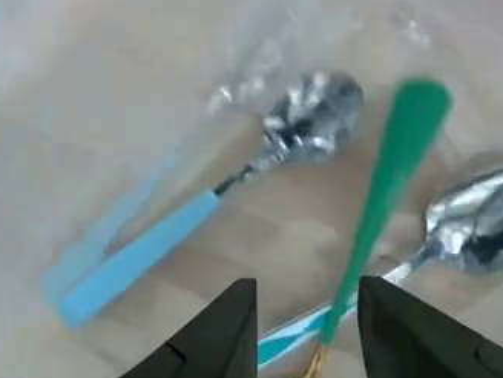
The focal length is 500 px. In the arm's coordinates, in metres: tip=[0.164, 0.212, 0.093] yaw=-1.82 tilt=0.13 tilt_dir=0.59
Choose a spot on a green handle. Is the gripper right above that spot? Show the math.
Green handle: at (385, 198)
Where the gripper would land: (320, 196)
Gap right in the image ≈ 0.027 m
Gap up in the image ≈ 0.000 m
Image right, in the arm's axes = (cos(yaw), sin(yaw)) = (cos(-1.82), sin(-1.82)) = (-0.247, -0.969)
Image up, in the arm's axes = (-sin(yaw), cos(yaw)) = (0.969, -0.247)
Move = gap right × image right + gap up × image up = 0.027 × (-0.247, -0.969) + 0.000 × (0.969, -0.247) = (-0.007, -0.026) m
New position = tip + move = (0.164, 0.212) + (-0.007, -0.026) = (0.157, 0.186) m
Length of the move = √((-0.007)² + (-0.026)²) = 0.027 m
Lined up (within 0.02 m)? 0.027 ≥ 0.02, so no
